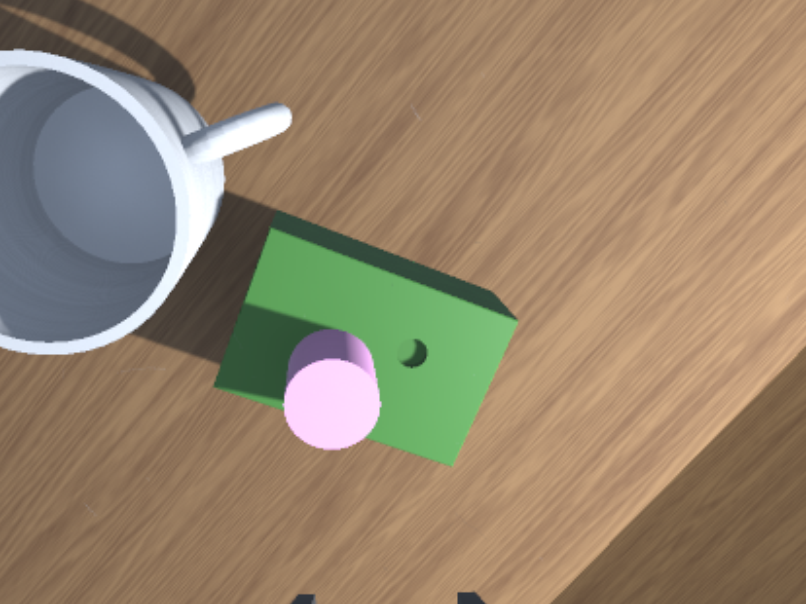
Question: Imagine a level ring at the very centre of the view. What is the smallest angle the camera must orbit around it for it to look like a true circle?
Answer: 15°.

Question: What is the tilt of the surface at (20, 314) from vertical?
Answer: 1°.

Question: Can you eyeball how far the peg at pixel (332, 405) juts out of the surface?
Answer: 36 millimetres.

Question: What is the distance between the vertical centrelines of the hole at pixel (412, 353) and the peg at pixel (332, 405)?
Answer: 32 millimetres.

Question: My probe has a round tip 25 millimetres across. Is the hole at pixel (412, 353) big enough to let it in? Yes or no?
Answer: No.

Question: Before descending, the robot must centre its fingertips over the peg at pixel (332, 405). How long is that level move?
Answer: 16 millimetres.

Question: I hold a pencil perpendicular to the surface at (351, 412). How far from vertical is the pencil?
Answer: 0°.

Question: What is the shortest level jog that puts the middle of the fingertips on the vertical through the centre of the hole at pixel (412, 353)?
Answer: 24 millimetres.

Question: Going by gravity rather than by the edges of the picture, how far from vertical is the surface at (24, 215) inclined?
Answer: 2°.

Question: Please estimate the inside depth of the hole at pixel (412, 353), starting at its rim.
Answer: 4 millimetres.

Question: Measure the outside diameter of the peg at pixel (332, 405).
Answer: 33 millimetres.

